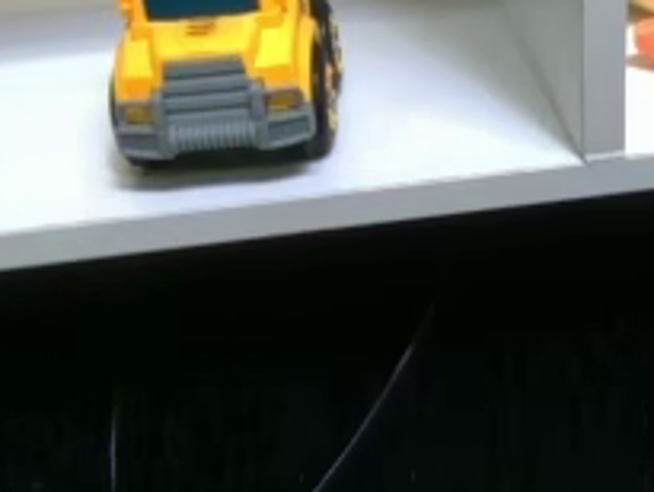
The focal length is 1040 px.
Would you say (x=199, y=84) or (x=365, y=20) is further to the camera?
(x=365, y=20)

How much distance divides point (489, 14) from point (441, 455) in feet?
0.583

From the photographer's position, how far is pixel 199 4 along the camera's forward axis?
307 millimetres

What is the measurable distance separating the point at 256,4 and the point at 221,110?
1.31 inches

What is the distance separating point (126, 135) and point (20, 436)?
0.417 ft

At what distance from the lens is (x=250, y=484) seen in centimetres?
33.6

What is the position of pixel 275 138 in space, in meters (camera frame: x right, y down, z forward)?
(-0.013, -0.031, 0.304)

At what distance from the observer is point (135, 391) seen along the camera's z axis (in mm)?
388

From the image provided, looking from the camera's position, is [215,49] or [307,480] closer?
[215,49]

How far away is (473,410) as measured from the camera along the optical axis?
349 mm

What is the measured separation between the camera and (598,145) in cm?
29.7

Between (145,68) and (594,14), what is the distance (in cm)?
12.8

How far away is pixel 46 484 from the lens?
0.352 metres

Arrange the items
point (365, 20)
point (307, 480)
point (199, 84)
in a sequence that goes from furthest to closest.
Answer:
point (365, 20) > point (307, 480) > point (199, 84)

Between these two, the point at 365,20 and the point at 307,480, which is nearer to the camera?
the point at 307,480

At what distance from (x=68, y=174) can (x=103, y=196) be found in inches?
0.86

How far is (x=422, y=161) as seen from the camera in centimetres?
31.2

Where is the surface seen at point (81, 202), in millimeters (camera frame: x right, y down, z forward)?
(-71, -13, 318)

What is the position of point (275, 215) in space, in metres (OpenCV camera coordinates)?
(-0.014, -0.009, 0.307)

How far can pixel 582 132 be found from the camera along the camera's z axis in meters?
0.297

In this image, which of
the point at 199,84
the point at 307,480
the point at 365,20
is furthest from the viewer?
the point at 365,20

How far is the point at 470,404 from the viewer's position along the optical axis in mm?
351

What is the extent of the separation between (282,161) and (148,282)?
0.145 meters
